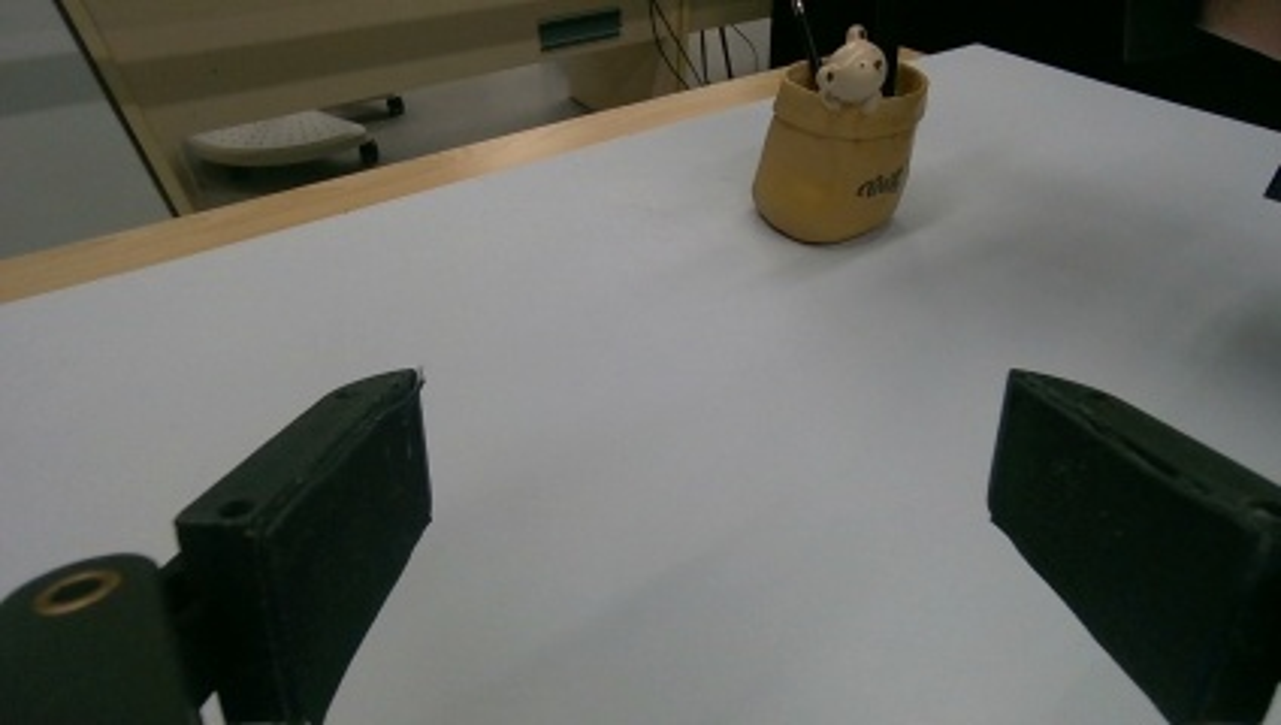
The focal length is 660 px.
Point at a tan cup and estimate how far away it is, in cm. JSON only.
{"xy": [829, 182], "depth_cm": 33.2}
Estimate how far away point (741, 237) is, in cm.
36.4
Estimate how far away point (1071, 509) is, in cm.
7.7
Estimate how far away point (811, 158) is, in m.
0.330
